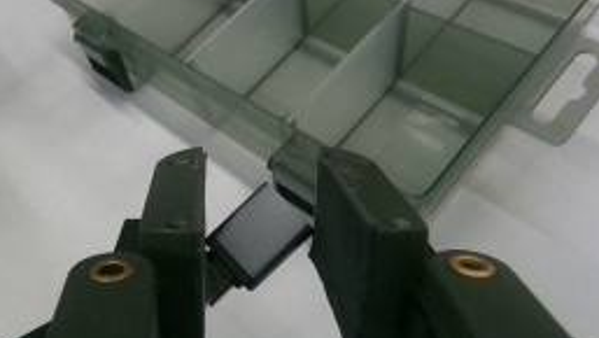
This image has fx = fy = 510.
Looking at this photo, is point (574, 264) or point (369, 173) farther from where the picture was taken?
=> point (574, 264)
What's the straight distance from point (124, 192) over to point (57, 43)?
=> 11.0 cm
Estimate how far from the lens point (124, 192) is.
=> 20.5 cm
